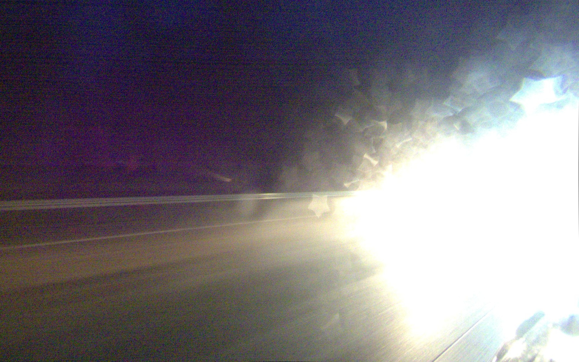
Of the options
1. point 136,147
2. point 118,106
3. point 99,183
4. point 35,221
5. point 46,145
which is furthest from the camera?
point 136,147

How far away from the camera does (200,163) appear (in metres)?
26.2

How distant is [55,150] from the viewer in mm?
17998

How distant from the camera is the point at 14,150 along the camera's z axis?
87.0ft

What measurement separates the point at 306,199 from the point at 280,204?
508 cm

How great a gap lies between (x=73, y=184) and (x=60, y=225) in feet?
20.7

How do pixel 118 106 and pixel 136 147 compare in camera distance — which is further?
pixel 136 147

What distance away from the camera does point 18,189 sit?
13408 millimetres

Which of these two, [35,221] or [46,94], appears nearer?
[35,221]

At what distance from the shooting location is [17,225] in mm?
10209

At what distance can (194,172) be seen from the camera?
26.2 m

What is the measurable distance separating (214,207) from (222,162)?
9302 mm

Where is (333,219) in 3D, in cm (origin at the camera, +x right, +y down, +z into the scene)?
(179, 153, 1124)

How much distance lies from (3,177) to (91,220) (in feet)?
22.2

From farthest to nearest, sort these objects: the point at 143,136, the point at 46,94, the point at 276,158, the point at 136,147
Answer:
the point at 276,158
the point at 136,147
the point at 143,136
the point at 46,94

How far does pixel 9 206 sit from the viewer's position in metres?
9.36

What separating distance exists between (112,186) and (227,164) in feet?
28.3

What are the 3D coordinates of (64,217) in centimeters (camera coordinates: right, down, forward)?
(-824, 143, 1118)

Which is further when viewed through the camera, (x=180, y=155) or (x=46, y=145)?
(x=180, y=155)

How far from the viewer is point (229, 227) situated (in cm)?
929

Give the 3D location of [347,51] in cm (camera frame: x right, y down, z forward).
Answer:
(26, -51, 125)

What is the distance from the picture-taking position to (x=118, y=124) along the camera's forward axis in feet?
85.4

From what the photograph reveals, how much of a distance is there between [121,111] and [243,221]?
21596 mm
